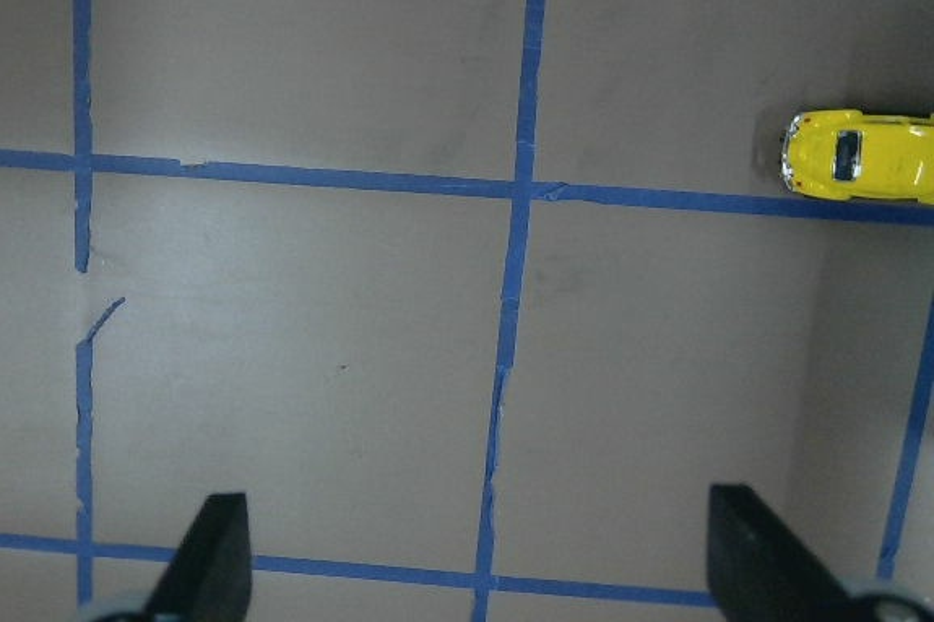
Give me the in-plane correction for aiming the gripper at the car.
right by 8.0 inches; up by 3.0 inches
What advance is still needed to bring the fingertips level with the car?
9.0 inches
